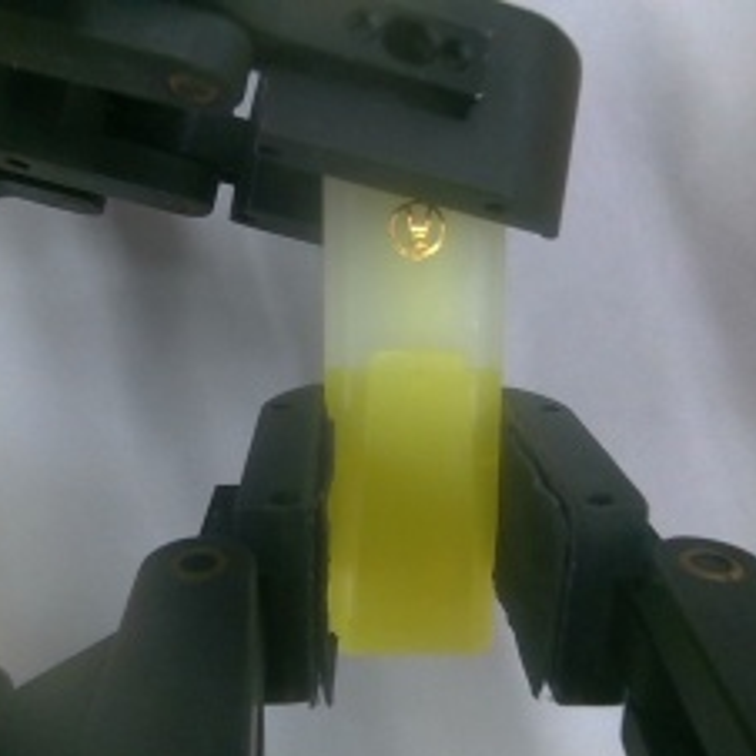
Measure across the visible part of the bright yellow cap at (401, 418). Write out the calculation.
True size: about 2.0 cm
Opposite edges: (329, 418), (500, 418)
Apparent size = 500 - 329 = 171 px
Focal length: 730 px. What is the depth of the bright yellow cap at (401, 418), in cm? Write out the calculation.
Depth = focal length * true size / apparent size = 730 * 2.0 / 171 = 8.5 cm
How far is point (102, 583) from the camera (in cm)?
16.0
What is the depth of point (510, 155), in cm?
6.7
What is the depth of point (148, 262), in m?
0.16
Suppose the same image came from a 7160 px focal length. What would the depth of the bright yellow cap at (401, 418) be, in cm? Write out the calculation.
Depth = focal length * true size / apparent size = 7160 * 2.0 / 171 = 83.7 cm
